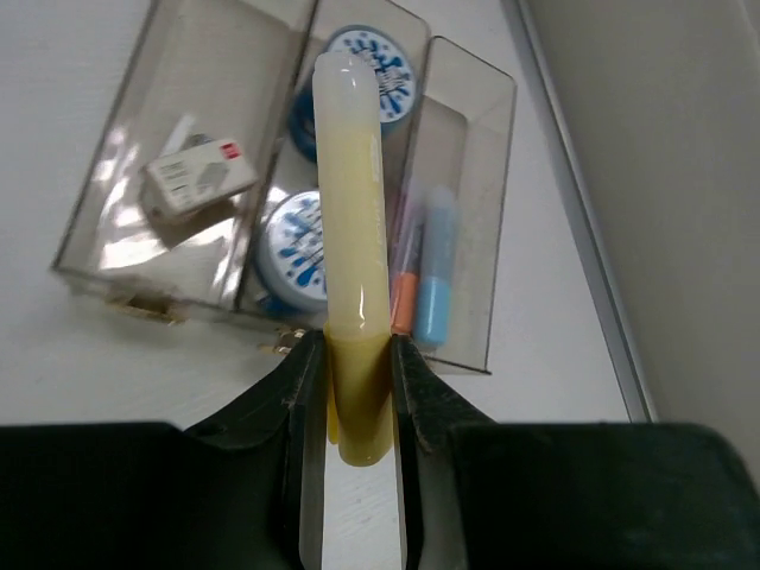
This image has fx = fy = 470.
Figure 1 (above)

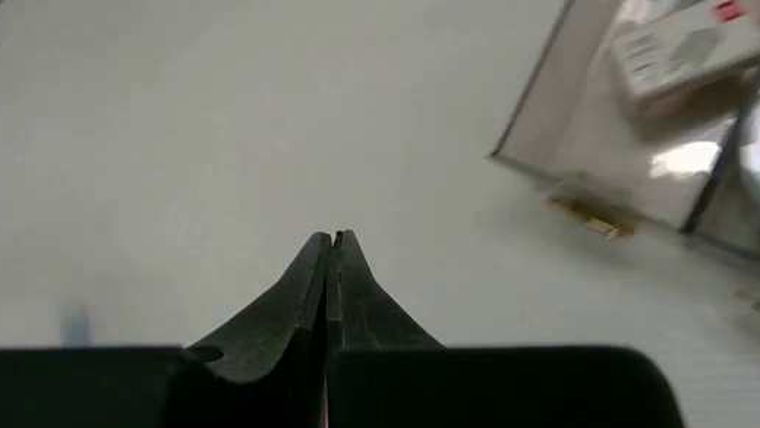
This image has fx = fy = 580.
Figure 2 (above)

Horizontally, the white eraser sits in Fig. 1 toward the left.
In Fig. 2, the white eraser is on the right.
